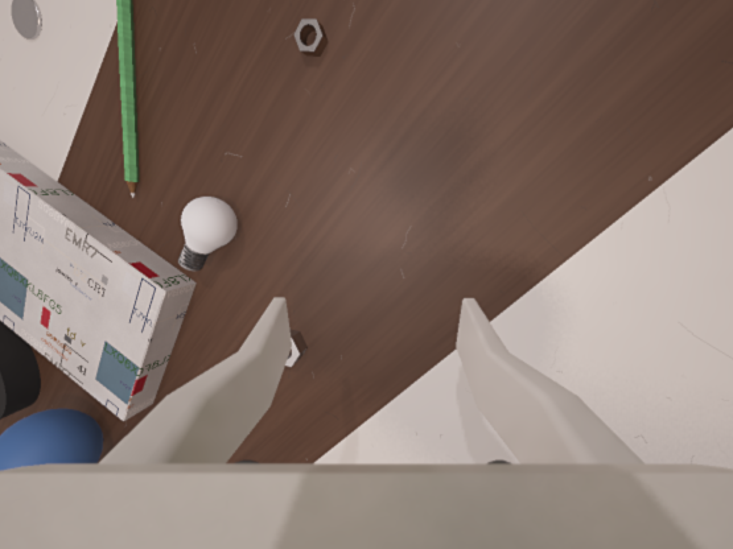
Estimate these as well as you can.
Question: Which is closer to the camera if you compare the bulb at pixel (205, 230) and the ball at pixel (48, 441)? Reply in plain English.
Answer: The bulb, I think.

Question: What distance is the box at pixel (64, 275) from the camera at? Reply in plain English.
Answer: That's 23.1 cm.

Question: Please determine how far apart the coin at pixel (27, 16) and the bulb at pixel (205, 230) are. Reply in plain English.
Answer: Looks like 19.0 cm.

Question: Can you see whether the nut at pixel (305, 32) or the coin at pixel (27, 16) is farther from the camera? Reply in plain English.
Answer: The coin, I'd say.

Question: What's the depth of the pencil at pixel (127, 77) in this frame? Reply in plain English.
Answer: 20.4 cm, roughly.

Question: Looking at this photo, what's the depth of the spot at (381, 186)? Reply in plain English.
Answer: 17.3 cm.

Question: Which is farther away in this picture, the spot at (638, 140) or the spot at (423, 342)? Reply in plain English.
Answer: The spot at (423, 342) is further away.

